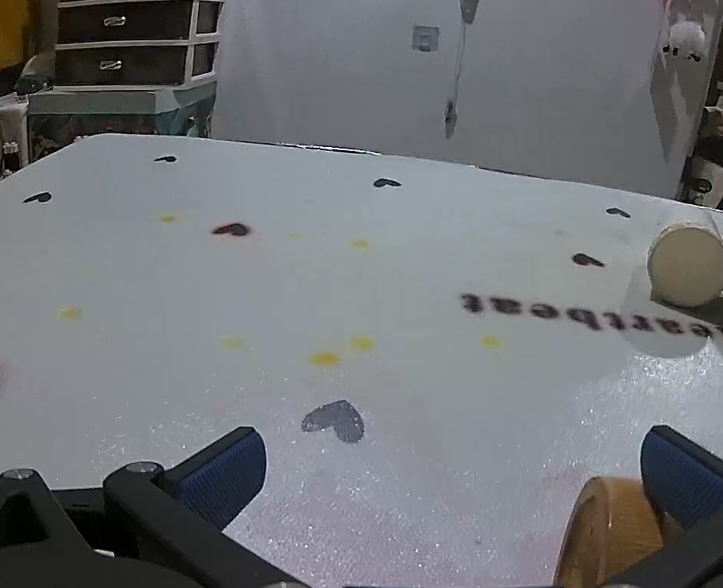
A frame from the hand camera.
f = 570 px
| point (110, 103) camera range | 0.968 meters |
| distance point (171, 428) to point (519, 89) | 1.119 meters |
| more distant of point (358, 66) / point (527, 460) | Point (358, 66) |
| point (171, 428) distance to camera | 0.236 meters |
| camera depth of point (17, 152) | 0.959 meters |
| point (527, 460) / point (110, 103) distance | 1.018 meters |
